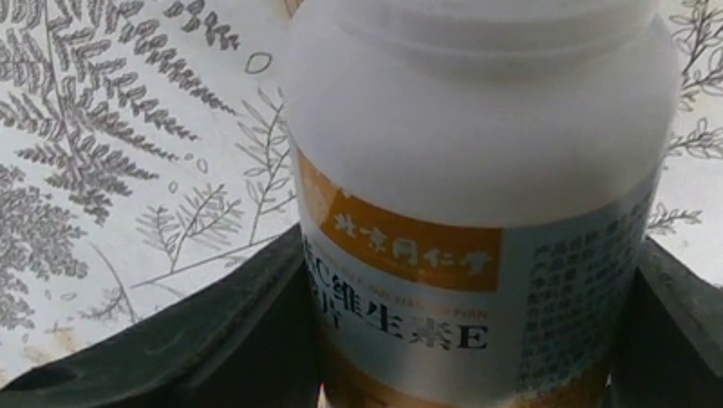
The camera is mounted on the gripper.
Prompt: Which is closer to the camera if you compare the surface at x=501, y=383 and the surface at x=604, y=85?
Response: the surface at x=604, y=85

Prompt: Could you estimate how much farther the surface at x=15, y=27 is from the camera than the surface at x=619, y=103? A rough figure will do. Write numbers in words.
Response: thirteen centimetres

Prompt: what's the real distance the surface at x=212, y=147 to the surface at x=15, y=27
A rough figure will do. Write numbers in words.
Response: six centimetres

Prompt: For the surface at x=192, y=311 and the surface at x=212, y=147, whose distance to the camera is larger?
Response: the surface at x=212, y=147

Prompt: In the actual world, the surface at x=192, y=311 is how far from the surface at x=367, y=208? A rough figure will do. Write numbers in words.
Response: three centimetres

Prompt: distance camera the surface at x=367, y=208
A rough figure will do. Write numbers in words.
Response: nine centimetres

